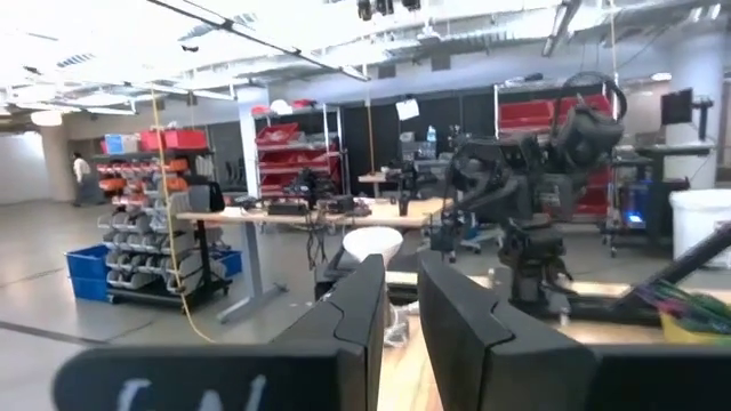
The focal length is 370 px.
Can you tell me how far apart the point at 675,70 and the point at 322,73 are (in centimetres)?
410.3

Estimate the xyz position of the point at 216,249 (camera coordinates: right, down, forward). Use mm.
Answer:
(-1374, 367, 3335)

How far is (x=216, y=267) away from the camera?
10.386ft

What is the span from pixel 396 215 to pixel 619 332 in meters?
1.489

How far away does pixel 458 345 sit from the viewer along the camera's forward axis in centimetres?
7.2

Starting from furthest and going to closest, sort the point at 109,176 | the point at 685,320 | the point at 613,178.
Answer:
the point at 613,178 → the point at 109,176 → the point at 685,320

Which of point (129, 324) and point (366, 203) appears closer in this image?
point (366, 203)

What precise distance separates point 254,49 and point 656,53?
15.158ft

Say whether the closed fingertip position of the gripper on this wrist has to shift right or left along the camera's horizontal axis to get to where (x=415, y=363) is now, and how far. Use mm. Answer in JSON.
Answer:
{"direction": "right", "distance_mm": 57}

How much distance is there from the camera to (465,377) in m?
0.069

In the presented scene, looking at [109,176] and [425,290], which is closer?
[425,290]

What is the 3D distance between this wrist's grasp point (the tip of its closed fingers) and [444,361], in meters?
0.033

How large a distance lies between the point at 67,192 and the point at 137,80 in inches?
73.46

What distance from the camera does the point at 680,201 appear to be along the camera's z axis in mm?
3046

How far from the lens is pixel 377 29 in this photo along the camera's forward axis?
4227mm

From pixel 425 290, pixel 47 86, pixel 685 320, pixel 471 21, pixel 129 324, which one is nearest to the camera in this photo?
pixel 425 290

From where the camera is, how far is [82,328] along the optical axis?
2695 mm

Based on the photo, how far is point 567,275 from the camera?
77.6 centimetres

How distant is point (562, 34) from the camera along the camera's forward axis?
13.746 feet

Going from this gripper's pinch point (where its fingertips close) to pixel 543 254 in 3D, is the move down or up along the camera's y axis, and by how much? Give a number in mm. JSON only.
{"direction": "down", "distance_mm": 58}

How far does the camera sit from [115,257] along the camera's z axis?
122.44 inches

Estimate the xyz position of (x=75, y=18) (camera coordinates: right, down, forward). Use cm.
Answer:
(-294.0, -191.1, 368.2)

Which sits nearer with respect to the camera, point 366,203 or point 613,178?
point 366,203

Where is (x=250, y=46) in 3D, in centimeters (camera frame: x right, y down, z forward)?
(-144.8, -200.1, 452.6)

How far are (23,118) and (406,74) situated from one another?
5.074 metres

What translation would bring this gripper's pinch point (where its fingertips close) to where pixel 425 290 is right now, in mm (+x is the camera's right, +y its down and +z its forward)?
(4, 2, -16)

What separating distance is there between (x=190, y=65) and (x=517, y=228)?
5.380m
